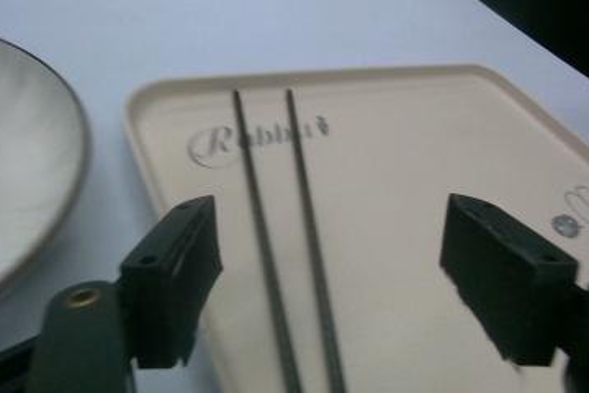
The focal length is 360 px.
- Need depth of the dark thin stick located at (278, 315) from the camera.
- 155 millimetres
